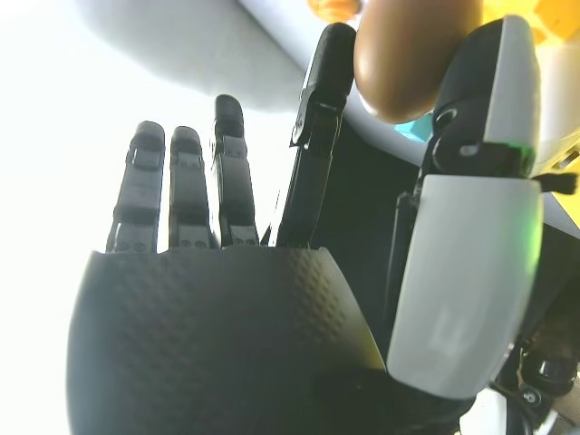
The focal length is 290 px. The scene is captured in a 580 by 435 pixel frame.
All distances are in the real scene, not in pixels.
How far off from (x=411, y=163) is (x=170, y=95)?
0.513m

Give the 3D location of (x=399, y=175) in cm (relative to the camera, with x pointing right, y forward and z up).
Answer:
(24.3, 65.3, 11.5)

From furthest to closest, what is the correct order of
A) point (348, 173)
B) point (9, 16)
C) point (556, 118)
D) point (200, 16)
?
point (348, 173), point (200, 16), point (9, 16), point (556, 118)

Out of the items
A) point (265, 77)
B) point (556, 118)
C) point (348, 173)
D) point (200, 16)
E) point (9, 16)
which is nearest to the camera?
point (556, 118)

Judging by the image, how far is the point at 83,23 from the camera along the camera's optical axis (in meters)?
0.204

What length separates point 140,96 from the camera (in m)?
0.263

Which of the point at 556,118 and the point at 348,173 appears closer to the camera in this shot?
the point at 556,118

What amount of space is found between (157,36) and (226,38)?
0.245 ft

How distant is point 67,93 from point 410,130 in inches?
13.22

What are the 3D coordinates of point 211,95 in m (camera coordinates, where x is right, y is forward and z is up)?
(-0.090, 0.317, 0.145)

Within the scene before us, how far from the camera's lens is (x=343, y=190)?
0.638 meters

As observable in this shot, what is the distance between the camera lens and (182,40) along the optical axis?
0.864 feet

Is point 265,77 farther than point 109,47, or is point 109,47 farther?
point 265,77

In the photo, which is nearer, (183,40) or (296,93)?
(183,40)

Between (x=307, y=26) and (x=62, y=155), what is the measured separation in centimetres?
24.9

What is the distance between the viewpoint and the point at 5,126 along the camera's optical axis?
0.201 metres

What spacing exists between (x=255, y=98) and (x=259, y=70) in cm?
3.4

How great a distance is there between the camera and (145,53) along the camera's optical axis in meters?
0.246

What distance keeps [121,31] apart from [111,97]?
0.054m

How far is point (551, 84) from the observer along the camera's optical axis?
4.54 inches

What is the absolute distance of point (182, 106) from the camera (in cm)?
29.9

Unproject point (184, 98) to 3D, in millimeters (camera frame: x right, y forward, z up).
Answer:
(-113, 296, 133)

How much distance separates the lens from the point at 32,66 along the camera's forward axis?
196mm
